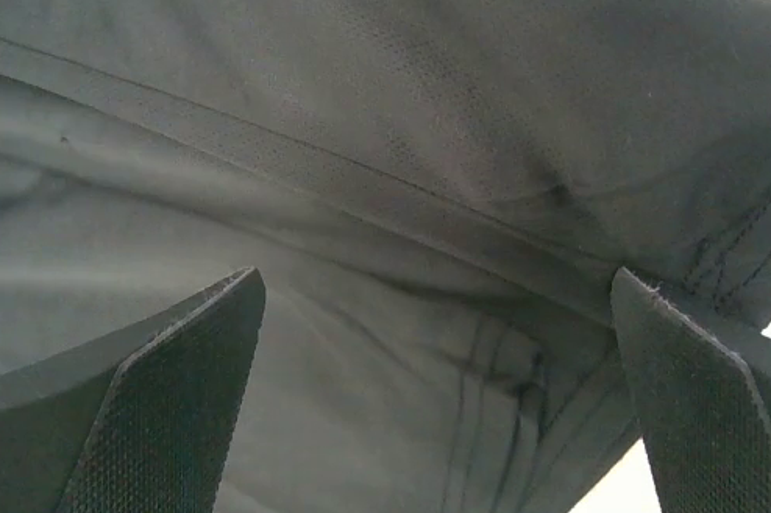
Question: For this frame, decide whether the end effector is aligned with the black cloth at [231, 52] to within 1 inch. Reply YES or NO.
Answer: NO

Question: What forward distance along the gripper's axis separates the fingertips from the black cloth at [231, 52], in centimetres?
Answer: 5.9

